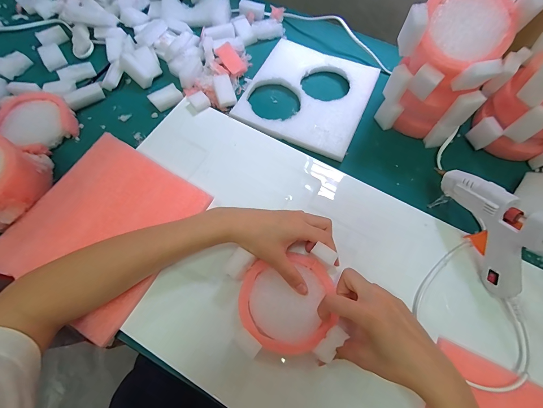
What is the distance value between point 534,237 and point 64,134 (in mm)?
564

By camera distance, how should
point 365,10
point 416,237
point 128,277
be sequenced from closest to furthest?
point 128,277 → point 416,237 → point 365,10

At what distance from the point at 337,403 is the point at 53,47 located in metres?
0.649

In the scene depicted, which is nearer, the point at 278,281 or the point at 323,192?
the point at 278,281

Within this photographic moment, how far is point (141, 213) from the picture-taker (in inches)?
13.62

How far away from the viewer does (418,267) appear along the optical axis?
33.0cm

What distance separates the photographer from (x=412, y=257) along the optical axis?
0.336m

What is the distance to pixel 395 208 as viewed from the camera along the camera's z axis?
36.2 centimetres

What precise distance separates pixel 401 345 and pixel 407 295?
0.296ft

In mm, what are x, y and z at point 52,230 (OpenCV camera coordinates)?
(-255, 31, 331)

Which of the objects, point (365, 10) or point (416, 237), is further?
point (365, 10)

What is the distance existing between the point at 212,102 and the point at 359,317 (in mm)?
351

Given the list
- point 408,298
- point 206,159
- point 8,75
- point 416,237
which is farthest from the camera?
point 8,75

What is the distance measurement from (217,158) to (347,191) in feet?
0.592

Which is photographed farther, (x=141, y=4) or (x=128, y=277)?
(x=141, y=4)

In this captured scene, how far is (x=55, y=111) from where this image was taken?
15.57 inches

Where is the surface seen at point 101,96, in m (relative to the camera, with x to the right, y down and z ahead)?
(-0.259, -0.163, 0.432)

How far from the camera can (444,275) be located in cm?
32.8

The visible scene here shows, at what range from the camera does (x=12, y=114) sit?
39.1cm

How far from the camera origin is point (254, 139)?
15.75 inches

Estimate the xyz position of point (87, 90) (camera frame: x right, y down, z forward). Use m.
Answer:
(-0.275, -0.170, 0.423)

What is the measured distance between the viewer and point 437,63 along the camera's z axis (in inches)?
12.36

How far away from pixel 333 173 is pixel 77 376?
108.8 centimetres
